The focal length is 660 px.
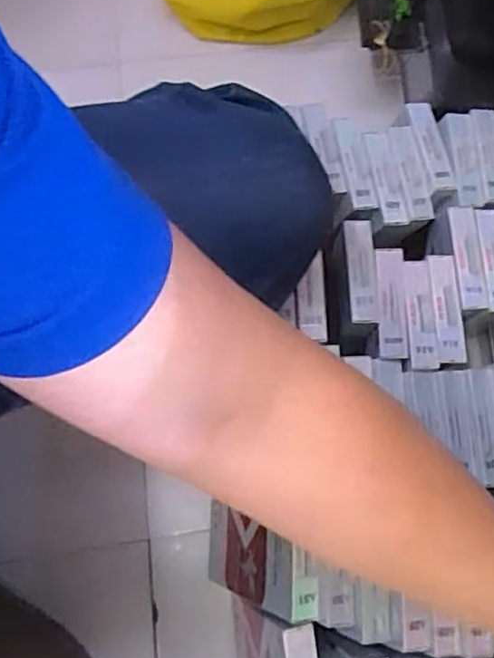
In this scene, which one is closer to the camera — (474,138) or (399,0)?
(474,138)

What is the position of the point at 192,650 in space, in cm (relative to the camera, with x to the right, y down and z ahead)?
(-5.4, 33.3, 78.3)

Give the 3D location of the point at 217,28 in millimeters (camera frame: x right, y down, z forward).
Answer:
(-42, -416, 871)

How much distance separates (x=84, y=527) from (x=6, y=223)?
65.0cm

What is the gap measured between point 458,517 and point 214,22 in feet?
2.433

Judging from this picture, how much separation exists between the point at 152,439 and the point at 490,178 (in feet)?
1.612

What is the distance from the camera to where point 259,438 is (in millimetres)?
306

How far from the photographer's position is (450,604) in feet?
1.263

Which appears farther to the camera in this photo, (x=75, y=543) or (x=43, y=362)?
(x=75, y=543)

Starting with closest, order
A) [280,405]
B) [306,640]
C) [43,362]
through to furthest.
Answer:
[43,362], [280,405], [306,640]

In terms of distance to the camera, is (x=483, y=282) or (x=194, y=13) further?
(x=194, y=13)

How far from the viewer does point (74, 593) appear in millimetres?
805

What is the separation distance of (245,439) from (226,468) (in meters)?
0.018

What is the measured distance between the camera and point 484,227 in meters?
0.631

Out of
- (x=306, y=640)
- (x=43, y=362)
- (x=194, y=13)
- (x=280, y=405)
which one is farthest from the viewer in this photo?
(x=194, y=13)

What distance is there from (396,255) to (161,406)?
407 millimetres

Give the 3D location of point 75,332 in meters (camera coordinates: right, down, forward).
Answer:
(-0.057, 0.000, 0.234)

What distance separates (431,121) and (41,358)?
53.8cm

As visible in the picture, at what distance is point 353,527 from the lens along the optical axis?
339 millimetres

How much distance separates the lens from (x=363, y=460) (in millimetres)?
317

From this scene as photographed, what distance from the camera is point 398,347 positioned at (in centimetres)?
61.5

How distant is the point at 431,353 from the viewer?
0.616 metres

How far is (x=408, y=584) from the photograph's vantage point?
0.373 meters
